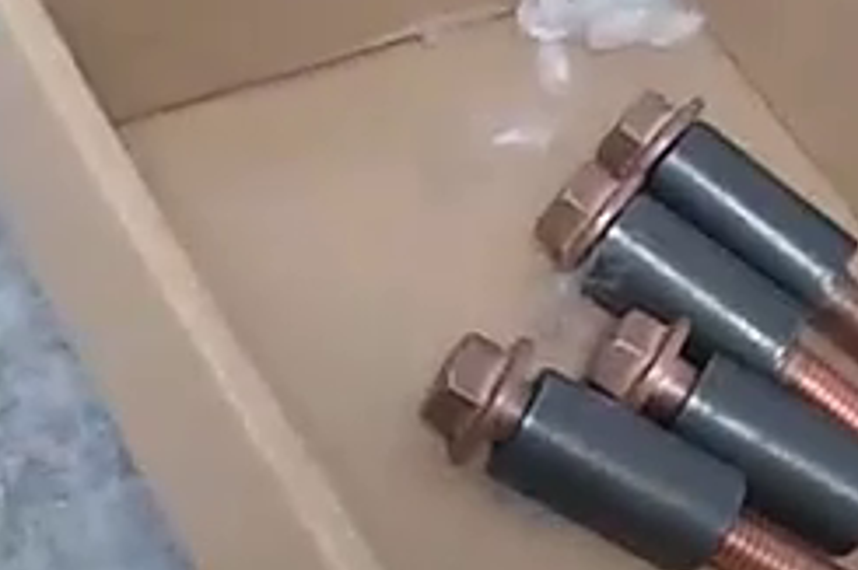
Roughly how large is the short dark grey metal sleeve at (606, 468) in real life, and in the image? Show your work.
Actual size ≈ 3.3 cm
Edge pixels: (519, 421), (725, 534)
Apparent size = √((725 − 519)² + (534 − 421)²) = 235 px
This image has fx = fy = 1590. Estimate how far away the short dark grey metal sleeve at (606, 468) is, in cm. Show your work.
Distance from the camera = focal length × actual size ÷ apparent size = 1590 × 3.3 ÷ 235 = 22.3 cm
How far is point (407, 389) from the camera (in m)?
0.232
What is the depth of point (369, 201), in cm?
24.4
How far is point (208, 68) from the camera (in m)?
0.238
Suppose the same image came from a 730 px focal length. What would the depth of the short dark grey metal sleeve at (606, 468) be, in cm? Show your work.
Distance from the camera = focal length × actual size ÷ apparent size = 730 × 3.3 ÷ 235 = 10.3 cm
